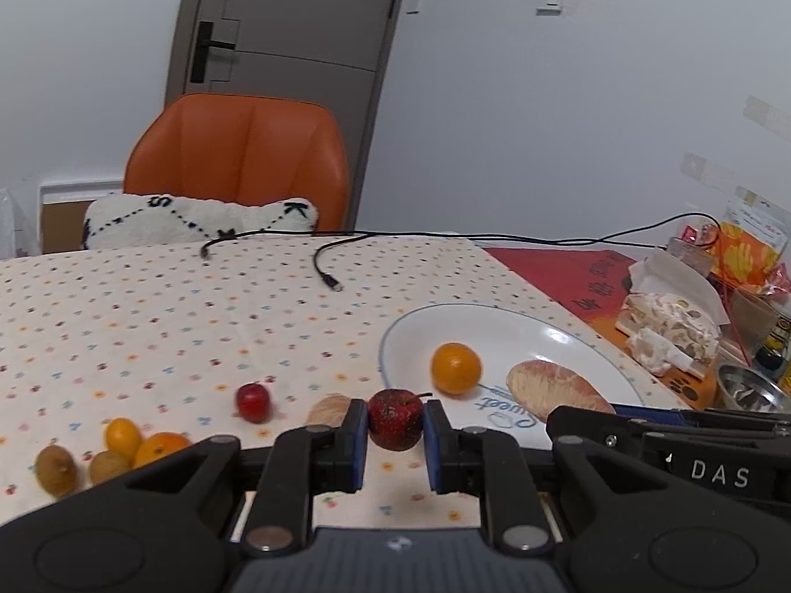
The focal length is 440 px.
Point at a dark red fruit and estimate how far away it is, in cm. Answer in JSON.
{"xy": [395, 418], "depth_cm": 14.8}
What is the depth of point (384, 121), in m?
1.743
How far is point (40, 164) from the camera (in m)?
1.134
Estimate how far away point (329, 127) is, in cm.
86.1
